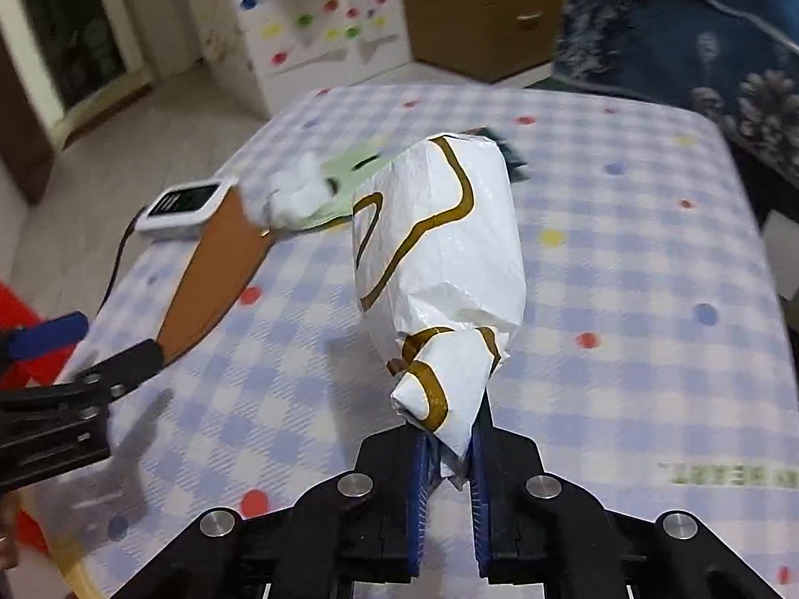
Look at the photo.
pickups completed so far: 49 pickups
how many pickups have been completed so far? 49 pickups have been completed so far.
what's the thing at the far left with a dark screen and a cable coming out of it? it's a small white device with a dark display.
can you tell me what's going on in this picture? a black gripper is holding a crumpled white wrapper with brownish-gold lines over a checkered, dotted tablecloth, with a few other items lying behind it.
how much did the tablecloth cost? i can't tell its price from the photo.
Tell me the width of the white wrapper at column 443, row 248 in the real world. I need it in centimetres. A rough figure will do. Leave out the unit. 5
